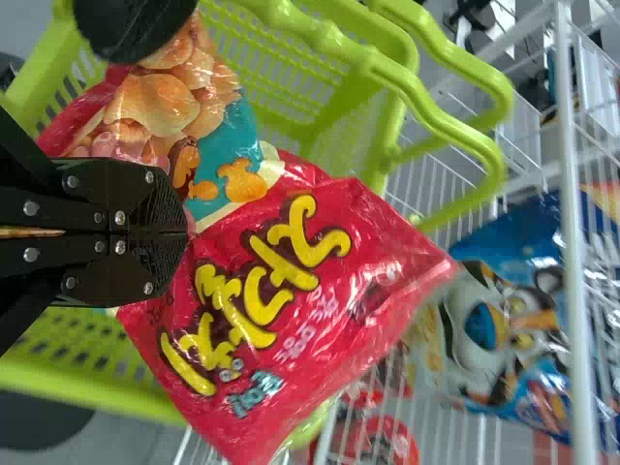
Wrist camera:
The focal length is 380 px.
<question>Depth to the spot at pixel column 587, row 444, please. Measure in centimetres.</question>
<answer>Looks like 21.7 centimetres.</answer>
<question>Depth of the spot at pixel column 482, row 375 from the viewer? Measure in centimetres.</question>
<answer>I'd say 42.8 centimetres.</answer>
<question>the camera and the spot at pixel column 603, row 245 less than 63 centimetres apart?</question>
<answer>Yep</answer>
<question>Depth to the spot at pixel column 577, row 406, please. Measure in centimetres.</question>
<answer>Looks like 22.9 centimetres.</answer>
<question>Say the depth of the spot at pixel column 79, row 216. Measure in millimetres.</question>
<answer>Roughly 111 millimetres.</answer>
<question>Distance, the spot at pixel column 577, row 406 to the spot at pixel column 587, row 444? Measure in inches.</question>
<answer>~0.8 inches</answer>
